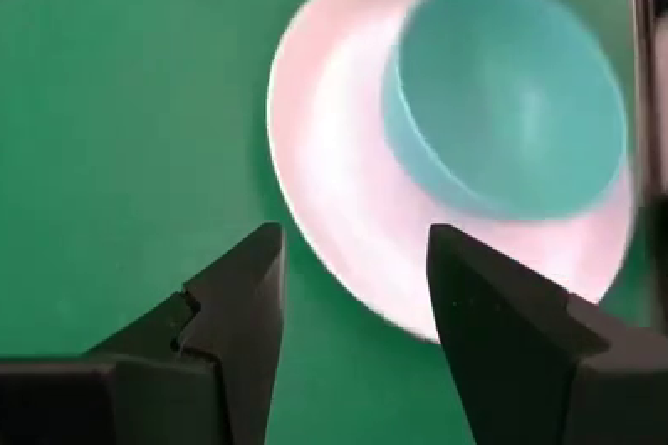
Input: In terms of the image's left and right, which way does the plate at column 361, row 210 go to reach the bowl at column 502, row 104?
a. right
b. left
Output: a.
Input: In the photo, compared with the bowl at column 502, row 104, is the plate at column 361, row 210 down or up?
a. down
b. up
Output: a.
